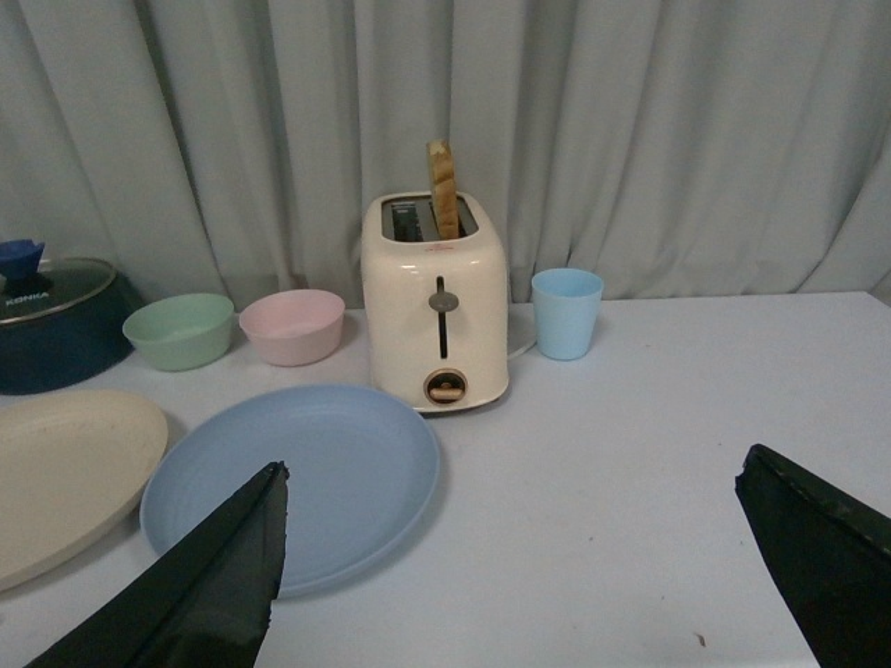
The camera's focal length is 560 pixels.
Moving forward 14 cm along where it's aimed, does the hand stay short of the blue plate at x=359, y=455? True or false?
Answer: true
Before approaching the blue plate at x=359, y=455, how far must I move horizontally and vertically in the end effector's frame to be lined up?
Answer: 8.5 cm to the left, 26.3 cm down
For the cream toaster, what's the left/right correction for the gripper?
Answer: 1.8 cm to the left
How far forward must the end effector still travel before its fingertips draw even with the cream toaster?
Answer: approx. 34.7 cm
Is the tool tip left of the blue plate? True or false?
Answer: false
